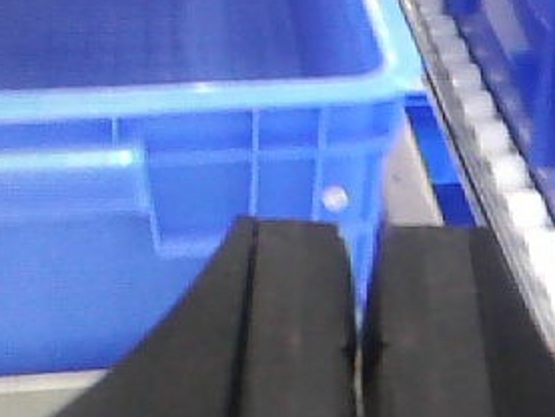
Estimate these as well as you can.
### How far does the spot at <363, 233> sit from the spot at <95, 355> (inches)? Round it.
My estimate is 5 inches.

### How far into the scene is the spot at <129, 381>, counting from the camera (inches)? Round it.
4 inches, roughly.

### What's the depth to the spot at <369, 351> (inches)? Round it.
4 inches from the camera.

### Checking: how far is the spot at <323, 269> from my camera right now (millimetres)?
Approximately 112 millimetres.

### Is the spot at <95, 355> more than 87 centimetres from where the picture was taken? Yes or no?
no

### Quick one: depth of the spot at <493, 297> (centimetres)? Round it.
It's about 11 centimetres away.

